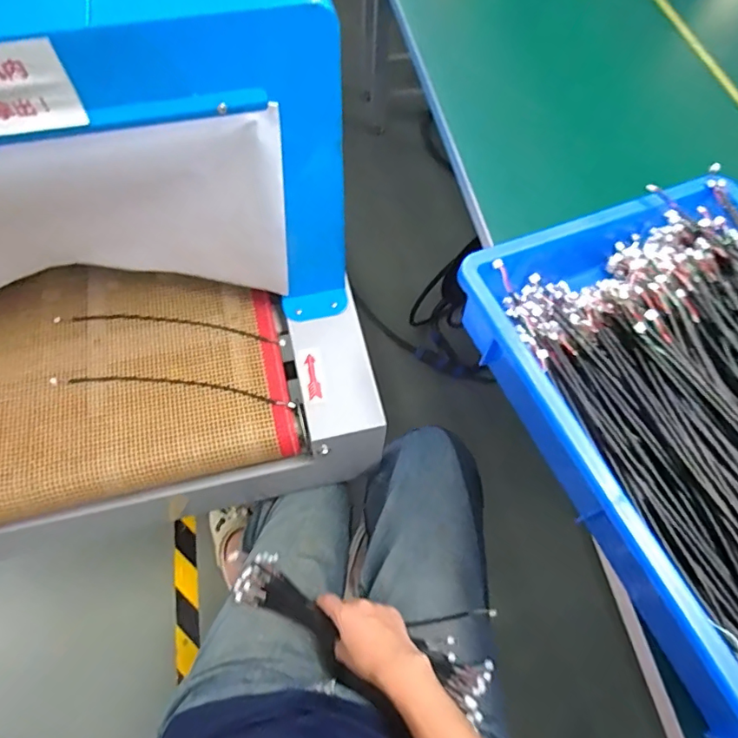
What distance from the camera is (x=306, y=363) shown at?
23.28 inches

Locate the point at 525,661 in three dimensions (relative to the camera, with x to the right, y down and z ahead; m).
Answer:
(0.306, 0.571, 1.002)

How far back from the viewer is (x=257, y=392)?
0.586 metres

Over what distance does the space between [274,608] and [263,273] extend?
0.376 meters

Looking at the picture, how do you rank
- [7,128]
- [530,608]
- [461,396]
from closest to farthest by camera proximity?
[7,128]
[530,608]
[461,396]

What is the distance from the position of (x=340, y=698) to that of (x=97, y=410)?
0.394 meters

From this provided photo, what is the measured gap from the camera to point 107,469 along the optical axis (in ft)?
1.819

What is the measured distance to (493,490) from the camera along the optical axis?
1.170m

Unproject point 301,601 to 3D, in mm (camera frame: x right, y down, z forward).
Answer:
(-75, 258, 570)

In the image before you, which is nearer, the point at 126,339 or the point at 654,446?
the point at 654,446

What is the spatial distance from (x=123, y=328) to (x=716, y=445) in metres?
0.615

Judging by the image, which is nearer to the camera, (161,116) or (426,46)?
(161,116)

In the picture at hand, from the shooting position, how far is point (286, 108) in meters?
0.408

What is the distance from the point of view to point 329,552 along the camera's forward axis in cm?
64.1

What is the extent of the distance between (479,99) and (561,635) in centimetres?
123.8

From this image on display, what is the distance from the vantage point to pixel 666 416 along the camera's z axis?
0.365 metres

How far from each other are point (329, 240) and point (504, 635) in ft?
2.951

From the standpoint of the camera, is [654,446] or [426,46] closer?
[654,446]

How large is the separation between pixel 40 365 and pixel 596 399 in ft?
1.951

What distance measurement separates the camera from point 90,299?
2.097ft

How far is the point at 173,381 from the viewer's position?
1.942ft

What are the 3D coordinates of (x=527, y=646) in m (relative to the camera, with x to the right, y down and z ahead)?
(0.314, 0.549, 1.014)

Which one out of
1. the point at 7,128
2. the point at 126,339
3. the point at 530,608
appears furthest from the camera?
the point at 530,608
